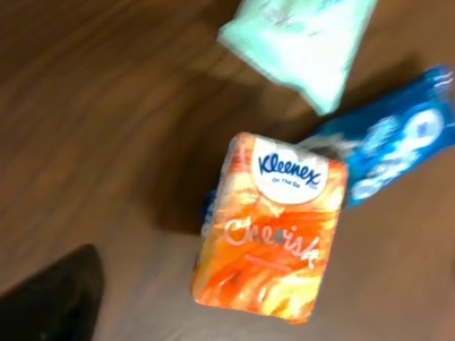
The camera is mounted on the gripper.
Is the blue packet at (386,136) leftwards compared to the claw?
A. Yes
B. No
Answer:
B
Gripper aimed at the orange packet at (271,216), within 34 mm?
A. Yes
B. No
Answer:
A
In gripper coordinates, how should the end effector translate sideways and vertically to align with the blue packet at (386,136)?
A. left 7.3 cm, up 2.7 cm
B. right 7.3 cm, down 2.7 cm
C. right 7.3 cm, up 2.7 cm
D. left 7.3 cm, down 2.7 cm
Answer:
B
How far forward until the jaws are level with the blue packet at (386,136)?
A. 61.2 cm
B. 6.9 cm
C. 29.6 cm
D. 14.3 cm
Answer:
D
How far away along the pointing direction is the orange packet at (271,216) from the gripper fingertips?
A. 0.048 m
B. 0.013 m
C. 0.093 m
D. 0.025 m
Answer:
A
